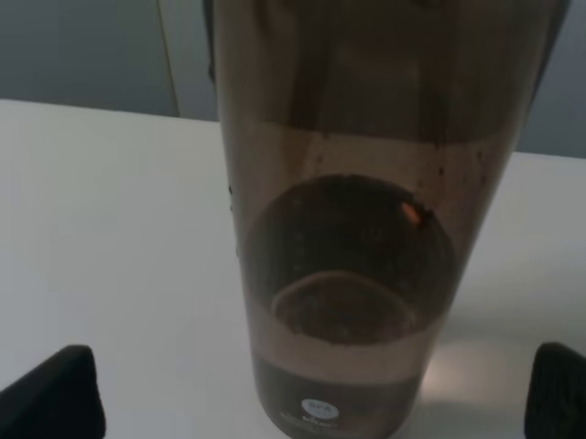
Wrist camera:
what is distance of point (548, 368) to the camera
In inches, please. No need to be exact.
Roughly 4 in from the viewpoint.
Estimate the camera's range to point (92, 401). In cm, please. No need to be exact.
The depth is 11 cm.
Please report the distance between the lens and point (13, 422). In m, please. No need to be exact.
Maybe 0.09 m.
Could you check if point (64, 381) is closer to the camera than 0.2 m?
yes
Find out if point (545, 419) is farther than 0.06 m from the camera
yes
